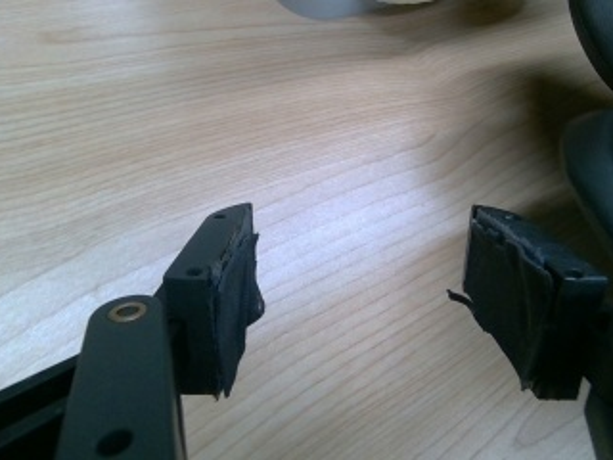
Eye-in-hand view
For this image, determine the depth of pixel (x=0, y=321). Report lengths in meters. ~0.129 m
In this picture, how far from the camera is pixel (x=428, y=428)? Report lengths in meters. ~0.149 m
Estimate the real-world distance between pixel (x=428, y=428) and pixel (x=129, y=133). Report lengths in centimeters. ~15.8 cm
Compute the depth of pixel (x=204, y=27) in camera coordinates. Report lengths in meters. ~0.192 m
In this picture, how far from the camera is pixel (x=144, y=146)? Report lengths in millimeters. ~162 mm
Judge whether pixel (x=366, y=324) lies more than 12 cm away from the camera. yes
